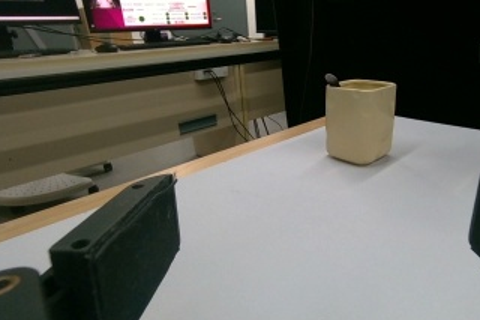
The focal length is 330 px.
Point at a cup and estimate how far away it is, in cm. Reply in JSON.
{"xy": [362, 101], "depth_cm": 43.1}
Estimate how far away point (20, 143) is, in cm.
114.3
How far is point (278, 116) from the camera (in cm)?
209.9
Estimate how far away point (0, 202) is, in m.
1.542
